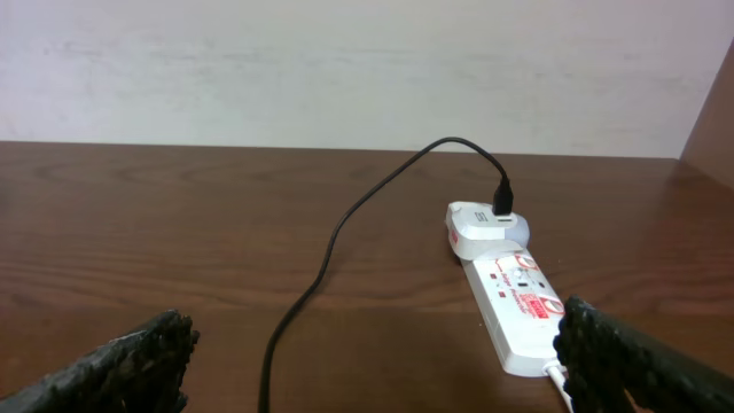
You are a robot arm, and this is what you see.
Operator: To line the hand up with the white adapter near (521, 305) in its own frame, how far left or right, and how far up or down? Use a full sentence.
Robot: To center the white adapter near (521, 305) on the tool axis, the gripper moves 12.6 centimetres right and 12.7 centimetres down.
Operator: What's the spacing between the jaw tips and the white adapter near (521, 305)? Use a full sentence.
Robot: The distance from the fingertips to the white adapter near (521, 305) is 24.5 centimetres.
